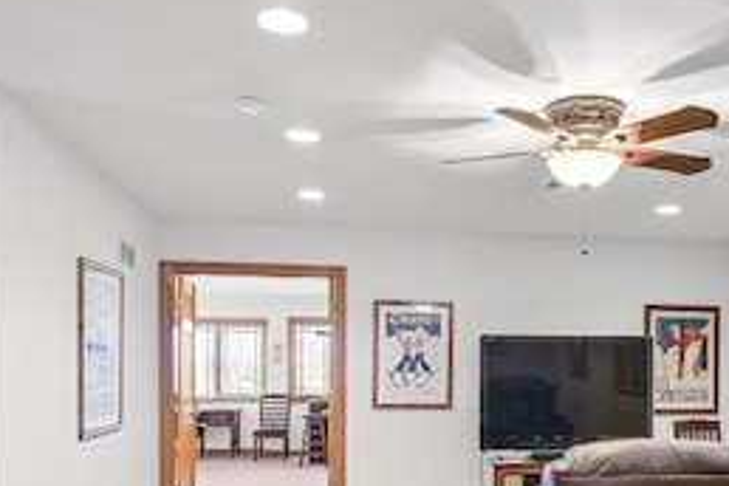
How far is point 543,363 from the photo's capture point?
6.06 metres

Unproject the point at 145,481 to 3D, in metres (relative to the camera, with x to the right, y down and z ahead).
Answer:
(-1.53, 1.73, 5.83)

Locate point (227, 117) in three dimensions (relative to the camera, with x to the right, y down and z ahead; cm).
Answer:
(-59, -55, 384)

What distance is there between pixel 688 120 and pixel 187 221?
430cm

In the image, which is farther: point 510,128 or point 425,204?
point 425,204

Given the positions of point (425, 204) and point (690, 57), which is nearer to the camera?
point (690, 57)

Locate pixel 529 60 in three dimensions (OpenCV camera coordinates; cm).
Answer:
(62, -65, 295)

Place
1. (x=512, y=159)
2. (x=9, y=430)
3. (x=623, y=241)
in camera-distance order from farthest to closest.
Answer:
1. (x=623, y=241)
2. (x=512, y=159)
3. (x=9, y=430)

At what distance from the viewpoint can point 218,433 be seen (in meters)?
11.7

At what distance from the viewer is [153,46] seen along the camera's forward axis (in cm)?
308

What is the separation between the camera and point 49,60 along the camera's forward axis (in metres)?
3.25

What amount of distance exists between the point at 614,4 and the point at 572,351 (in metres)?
4.00

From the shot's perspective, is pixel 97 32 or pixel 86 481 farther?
pixel 86 481

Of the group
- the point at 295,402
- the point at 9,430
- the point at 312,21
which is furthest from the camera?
the point at 295,402

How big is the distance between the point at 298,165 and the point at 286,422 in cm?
739

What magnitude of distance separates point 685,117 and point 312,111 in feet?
5.34

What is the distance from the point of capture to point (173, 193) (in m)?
5.44

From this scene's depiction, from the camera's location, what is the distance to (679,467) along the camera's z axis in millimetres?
2536

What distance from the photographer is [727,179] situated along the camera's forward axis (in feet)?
15.1

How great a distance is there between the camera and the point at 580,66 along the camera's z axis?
2977 millimetres

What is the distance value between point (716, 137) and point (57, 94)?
2.98 m

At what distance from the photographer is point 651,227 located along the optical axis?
6111 millimetres

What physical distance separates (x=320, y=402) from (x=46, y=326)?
7.03 metres
